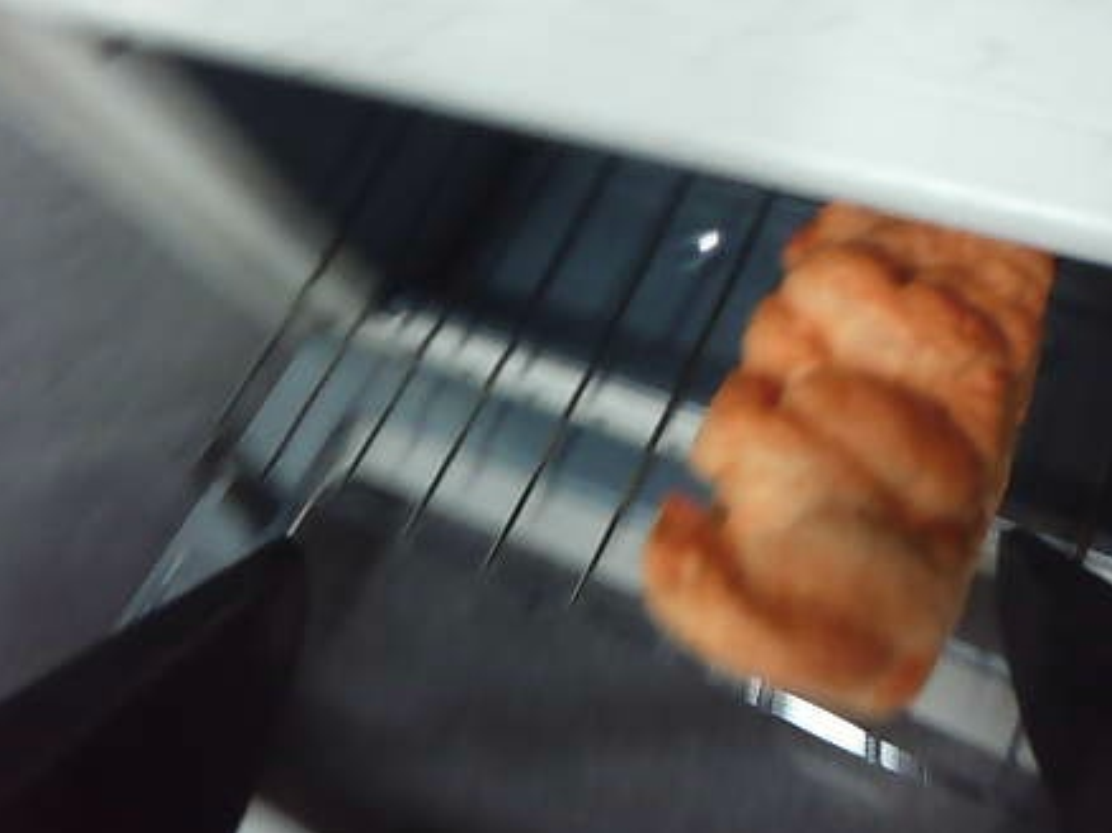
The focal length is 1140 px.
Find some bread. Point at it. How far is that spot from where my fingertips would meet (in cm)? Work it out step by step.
Where the fingertips would meet: at (658, 571), depth ≈ 12.3 cm
Bread: at (851, 450), depth ≈ 19.8 cm
Ahead = object depth − fingertip depth = 19.8 − 12.3 = 7.5 cm
Right of the fingertips ≈ 3.4 cm
Down from the fingertips ≈ -0.3 cm
Straight-line distance = √(ahead² + right² + down²) = √(7.5² + 3.4² + (-0.3)²) = 8.2 cm
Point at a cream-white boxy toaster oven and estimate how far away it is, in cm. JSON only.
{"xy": [473, 21], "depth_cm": 15.9}
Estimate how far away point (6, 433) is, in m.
0.43
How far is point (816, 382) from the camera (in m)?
0.21
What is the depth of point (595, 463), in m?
0.35
